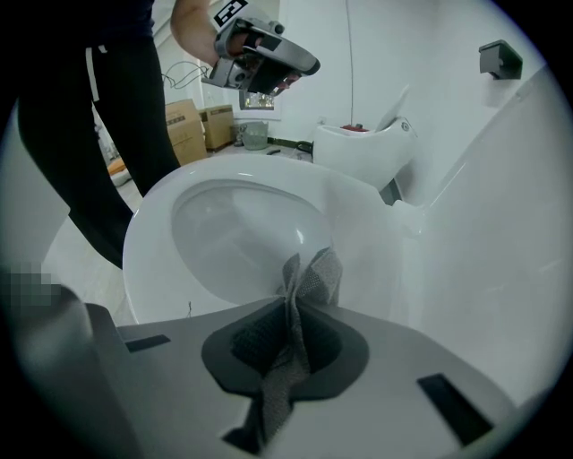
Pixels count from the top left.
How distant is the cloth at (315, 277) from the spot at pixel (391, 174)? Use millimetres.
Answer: Estimated: 993 mm.
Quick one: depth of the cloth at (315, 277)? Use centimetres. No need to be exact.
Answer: Maybe 10 cm.
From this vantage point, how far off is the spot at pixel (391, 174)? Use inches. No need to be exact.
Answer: The depth is 29 in.
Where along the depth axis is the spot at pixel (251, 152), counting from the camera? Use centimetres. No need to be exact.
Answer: 159 cm or so.
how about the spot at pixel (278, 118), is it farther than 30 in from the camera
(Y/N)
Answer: Y
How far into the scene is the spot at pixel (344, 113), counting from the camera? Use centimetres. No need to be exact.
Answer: The spot at pixel (344, 113) sits about 124 cm away.
